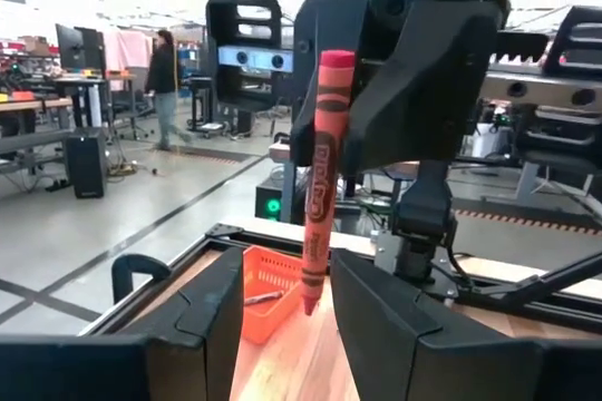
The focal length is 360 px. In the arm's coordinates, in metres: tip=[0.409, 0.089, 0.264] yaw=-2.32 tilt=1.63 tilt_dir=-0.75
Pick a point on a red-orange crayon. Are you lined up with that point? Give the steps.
Red-orange crayon: pixel (318, 167)
Spot straight below the gripper: (292, 266)
Offset right in the image ≈ 0.006 m
Offset up in the image ≈ 0.001 m
Image right, in the arm's axes = (cos(yaw), sin(yaw)) = (cos(-2.32), sin(-2.32)) = (-0.681, -0.732)
Image up, in the arm's axes = (-sin(yaw), cos(yaw)) = (0.732, -0.681)
Move = offset right × image right + offset up × image up = 0.006 × (-0.681, -0.732) + 0.001 × (0.732, -0.681) = (-0.003, -0.005) m
Goal = tip + move = (0.409, 0.089) + (-0.003, -0.005) = (0.406, 0.084) m
Distance to move = √((-0.003)² + (-0.005)²) = 0.006 m
Lined up (within 0.02 m)? 0.006 < 0.02, so yes
